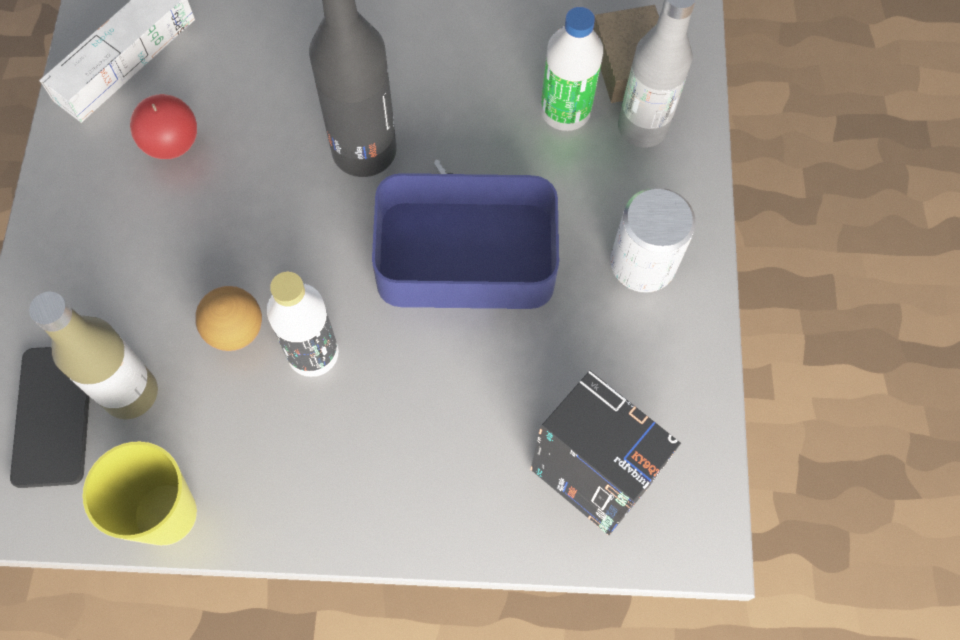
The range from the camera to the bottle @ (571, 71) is 1.11 m.
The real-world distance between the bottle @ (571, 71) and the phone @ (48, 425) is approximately 0.66 m.
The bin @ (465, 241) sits 1.16 m from the camera.
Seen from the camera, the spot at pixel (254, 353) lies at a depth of 1.11 m.
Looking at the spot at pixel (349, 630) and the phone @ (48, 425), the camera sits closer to the phone @ (48, 425).
